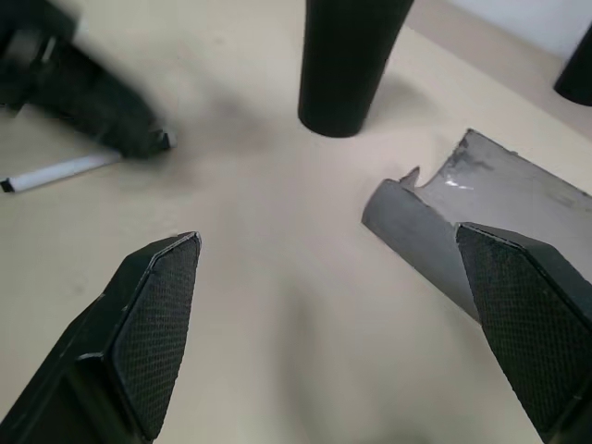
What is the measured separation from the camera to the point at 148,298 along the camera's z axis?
6.8cm

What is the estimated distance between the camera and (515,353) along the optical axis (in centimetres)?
7.5

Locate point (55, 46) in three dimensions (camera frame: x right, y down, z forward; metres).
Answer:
(-0.113, -0.084, 0.173)

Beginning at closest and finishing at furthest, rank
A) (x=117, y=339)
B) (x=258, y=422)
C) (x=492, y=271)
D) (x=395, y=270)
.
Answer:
(x=117, y=339) < (x=492, y=271) < (x=258, y=422) < (x=395, y=270)

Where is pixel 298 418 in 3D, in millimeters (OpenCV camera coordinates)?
(2, 84, 156)

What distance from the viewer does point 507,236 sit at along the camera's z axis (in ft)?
0.274

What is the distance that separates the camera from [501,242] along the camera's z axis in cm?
8.1

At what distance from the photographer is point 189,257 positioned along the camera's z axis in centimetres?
9.4

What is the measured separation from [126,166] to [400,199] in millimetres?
183

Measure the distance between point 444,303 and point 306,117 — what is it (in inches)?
6.97

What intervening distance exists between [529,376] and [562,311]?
0.056 ft

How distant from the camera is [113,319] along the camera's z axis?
0.060m

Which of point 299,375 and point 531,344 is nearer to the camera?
point 531,344

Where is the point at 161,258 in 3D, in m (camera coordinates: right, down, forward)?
(-0.027, 0.008, 0.076)

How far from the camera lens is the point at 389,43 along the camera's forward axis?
0.252m

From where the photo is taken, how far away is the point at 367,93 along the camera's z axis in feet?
0.915

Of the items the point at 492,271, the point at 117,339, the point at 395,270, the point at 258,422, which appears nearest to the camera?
the point at 117,339

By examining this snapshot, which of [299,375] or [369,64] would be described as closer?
[299,375]

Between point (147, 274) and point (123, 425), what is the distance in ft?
0.086

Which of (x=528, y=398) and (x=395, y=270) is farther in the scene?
(x=395, y=270)

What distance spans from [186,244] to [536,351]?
7.9 centimetres

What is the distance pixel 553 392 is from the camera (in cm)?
6.4
